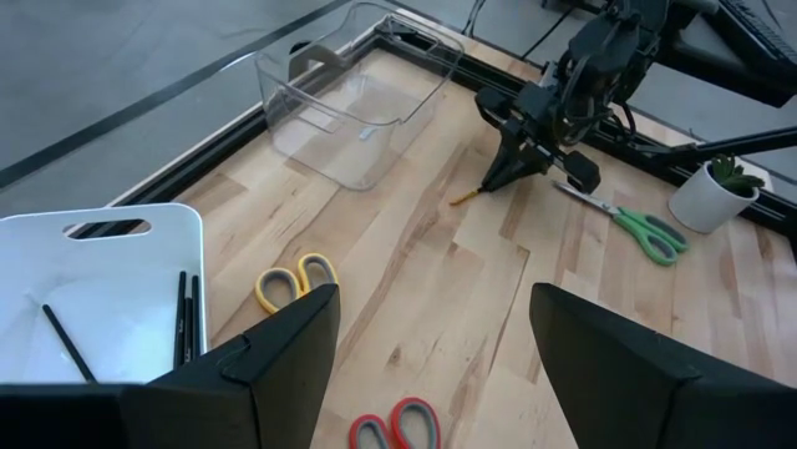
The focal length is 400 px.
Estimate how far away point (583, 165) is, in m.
0.458
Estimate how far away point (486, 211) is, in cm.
50.5
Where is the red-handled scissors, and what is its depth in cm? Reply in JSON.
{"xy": [369, 423], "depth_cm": 31.8}
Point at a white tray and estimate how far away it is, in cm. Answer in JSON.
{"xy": [103, 280], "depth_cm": 34.5}
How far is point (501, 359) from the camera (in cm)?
38.2
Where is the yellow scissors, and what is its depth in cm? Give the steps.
Position in the image: (316, 270)
Edge pixels: (256, 298), (331, 262)
Size in pixels = √((331 - 256)² + (298 - 262)²) = 83 px
Actual size ≈ 7.5 cm
Depth = focal length × actual size / size in pixels = 400 × 7.5 / 83 = 36.1 cm
